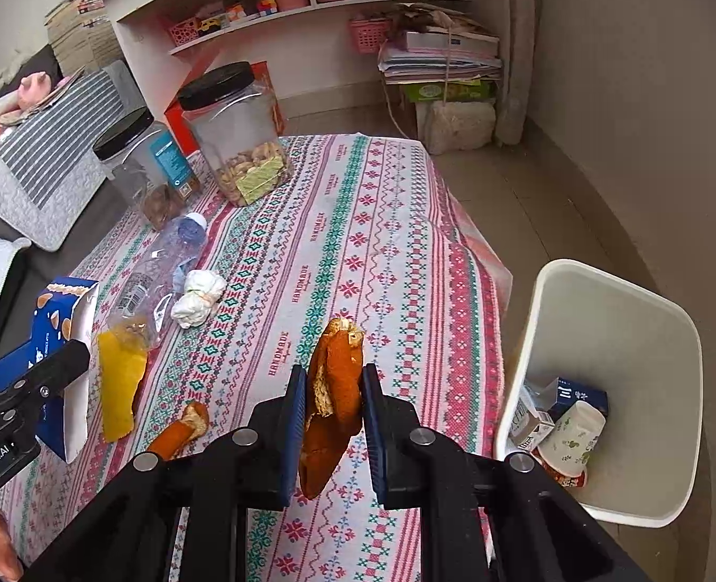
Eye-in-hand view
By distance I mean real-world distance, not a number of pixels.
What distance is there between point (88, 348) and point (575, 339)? My estimate is 17.8 inches.
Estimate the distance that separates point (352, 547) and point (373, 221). They're about 11.3 inches apart.
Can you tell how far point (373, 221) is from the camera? Roughly 12.8 inches from the viewpoint.
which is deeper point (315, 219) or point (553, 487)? Point (315, 219) is further.
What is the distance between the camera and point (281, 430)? 3.2 inches.
